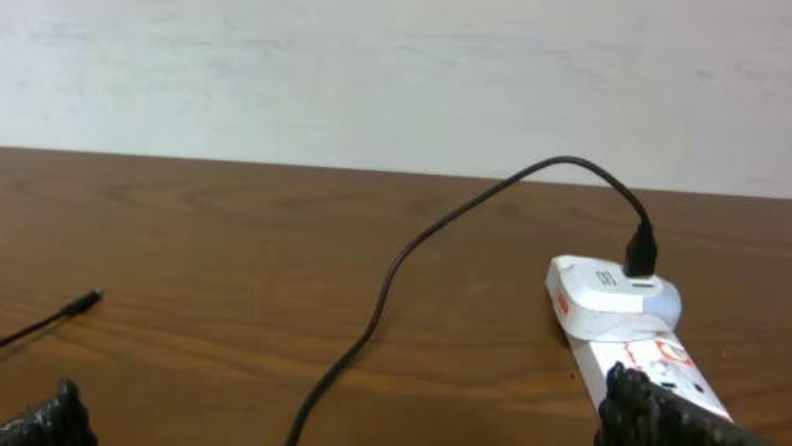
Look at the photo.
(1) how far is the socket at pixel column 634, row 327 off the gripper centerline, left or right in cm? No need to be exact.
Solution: right by 18
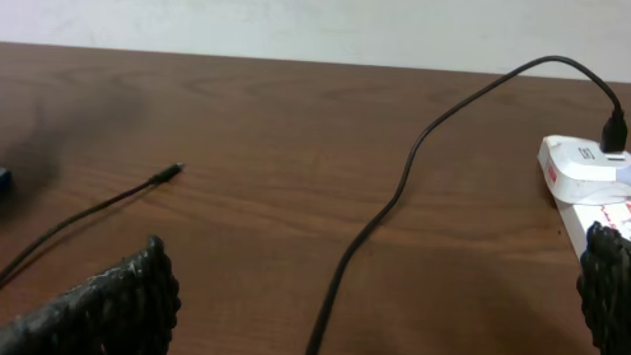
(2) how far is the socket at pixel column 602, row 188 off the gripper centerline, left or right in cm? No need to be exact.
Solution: right by 18
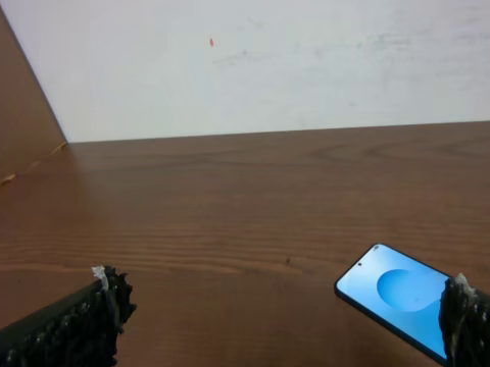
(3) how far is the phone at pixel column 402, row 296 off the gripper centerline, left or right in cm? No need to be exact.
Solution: right by 10
